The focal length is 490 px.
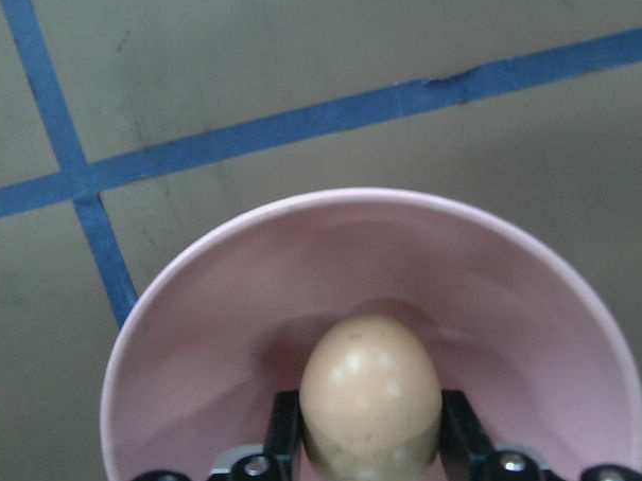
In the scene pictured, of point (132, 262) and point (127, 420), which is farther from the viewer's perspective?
point (132, 262)

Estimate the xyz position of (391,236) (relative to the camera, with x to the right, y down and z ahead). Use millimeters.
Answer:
(22, -1, 152)

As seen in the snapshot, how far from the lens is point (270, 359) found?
0.170m

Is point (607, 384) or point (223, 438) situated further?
point (223, 438)

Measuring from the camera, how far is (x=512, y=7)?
0.147 meters

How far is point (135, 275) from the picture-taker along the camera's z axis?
17.7 cm

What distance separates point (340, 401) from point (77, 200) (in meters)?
0.115

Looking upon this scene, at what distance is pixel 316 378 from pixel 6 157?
13.2cm

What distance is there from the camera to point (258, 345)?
0.167 m

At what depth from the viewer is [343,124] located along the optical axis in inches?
6.21

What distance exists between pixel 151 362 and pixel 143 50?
0.099 metres

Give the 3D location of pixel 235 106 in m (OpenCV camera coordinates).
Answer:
(-0.028, -0.044, 0.161)

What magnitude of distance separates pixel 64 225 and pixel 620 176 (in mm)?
188

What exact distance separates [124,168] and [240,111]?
0.045 meters

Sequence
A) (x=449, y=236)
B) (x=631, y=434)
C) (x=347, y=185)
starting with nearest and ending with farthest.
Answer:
(x=631, y=434)
(x=449, y=236)
(x=347, y=185)

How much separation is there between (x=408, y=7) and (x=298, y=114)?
0.047 meters

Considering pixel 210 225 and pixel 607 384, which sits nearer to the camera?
pixel 607 384

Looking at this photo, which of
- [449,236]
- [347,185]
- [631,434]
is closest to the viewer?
[631,434]

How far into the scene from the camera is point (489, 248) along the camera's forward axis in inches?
4.89

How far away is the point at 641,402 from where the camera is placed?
0.112 meters

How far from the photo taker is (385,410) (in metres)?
0.125

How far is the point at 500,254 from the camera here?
12.2cm

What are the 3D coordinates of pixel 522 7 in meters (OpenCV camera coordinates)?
(0.061, -0.071, 0.147)
